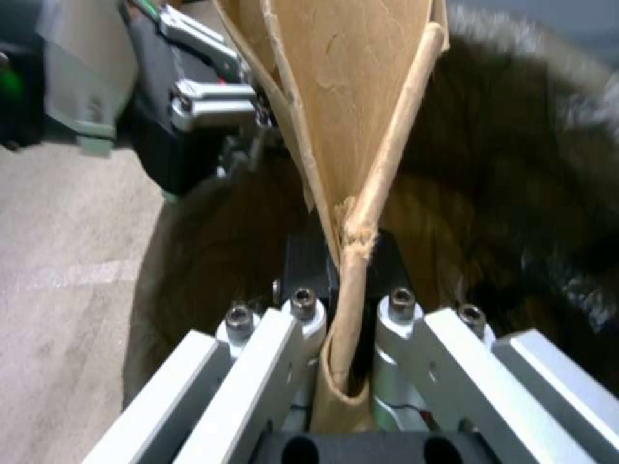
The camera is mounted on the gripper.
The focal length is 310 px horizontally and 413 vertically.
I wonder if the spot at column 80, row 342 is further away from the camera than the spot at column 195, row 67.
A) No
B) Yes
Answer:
B) Yes
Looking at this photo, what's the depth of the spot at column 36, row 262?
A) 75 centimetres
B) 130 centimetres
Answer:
A) 75 centimetres
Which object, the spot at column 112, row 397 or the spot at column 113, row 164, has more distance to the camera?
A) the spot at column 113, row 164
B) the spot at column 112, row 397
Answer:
A) the spot at column 113, row 164
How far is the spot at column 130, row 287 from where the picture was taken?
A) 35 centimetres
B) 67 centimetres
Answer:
B) 67 centimetres
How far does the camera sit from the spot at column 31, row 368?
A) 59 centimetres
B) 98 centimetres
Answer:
A) 59 centimetres
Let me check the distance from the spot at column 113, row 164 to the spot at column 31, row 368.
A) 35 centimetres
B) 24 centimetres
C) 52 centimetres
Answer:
C) 52 centimetres
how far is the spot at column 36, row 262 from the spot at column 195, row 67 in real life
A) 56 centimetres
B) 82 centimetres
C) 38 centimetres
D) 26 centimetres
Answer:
B) 82 centimetres
